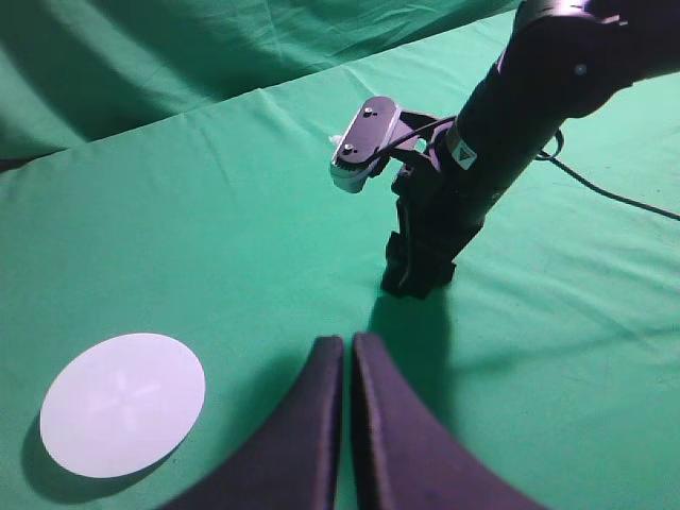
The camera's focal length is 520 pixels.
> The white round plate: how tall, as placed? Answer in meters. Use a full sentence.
In this pose, the height of the white round plate is 0.016 m.
